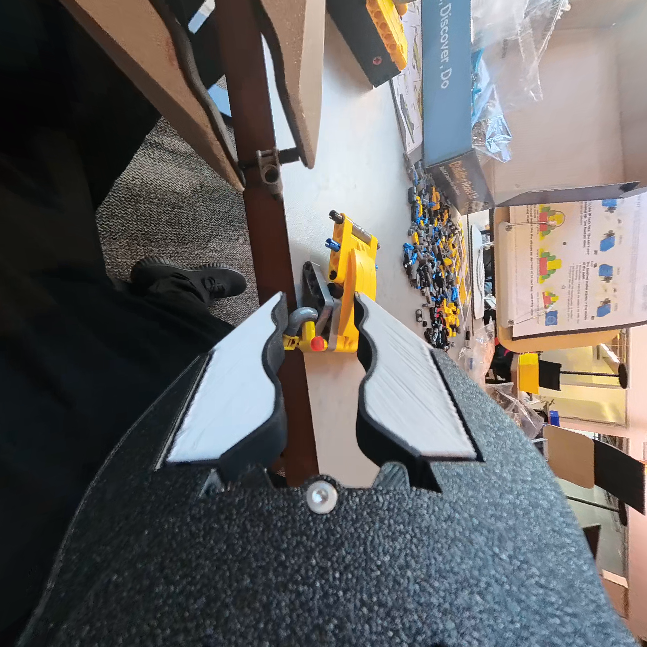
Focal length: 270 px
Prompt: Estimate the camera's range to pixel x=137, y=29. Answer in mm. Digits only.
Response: 72

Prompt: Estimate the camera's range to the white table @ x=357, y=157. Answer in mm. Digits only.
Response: 213

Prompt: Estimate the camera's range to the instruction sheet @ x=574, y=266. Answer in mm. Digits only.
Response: 544

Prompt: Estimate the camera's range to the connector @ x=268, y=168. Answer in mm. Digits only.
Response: 102

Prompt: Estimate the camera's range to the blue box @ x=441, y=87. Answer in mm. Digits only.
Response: 325

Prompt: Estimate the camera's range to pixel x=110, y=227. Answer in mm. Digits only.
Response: 639

